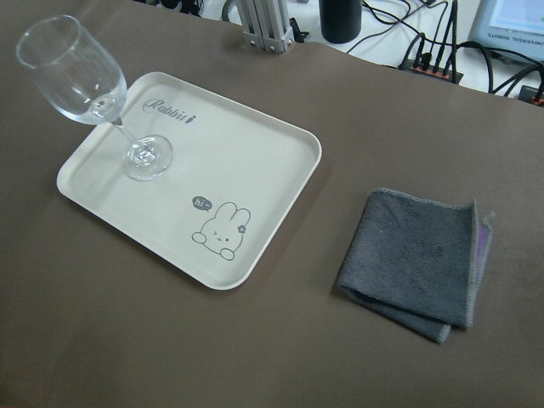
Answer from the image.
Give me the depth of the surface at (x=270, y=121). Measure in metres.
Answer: around 0.512 metres
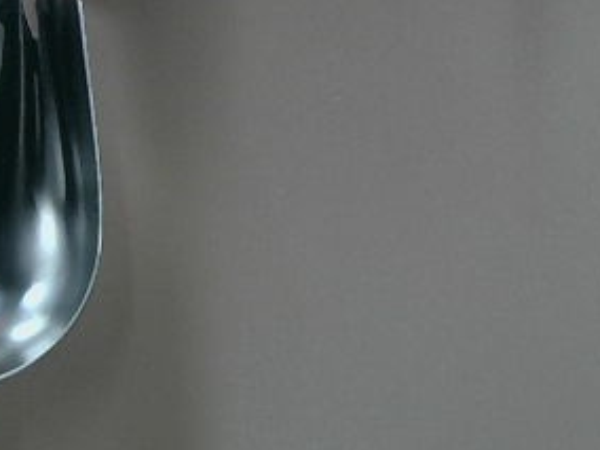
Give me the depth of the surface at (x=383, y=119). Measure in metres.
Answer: around 0.361 metres
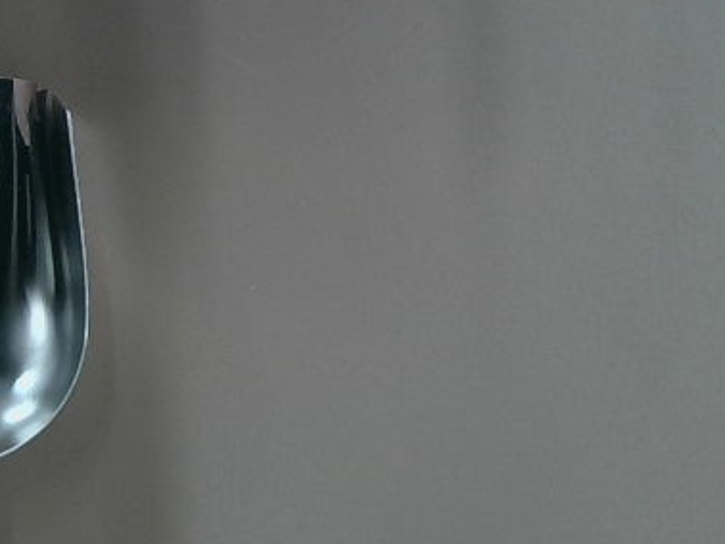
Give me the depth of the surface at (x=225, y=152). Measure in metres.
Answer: around 0.353 metres
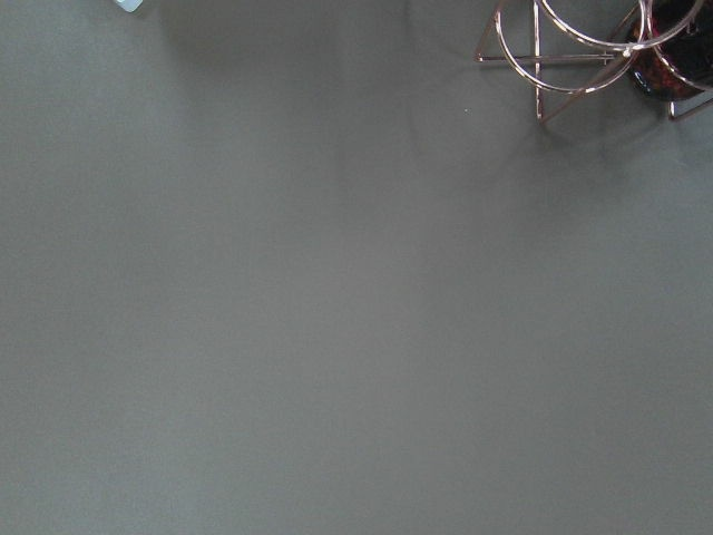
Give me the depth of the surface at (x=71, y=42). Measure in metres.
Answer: around 0.359 metres
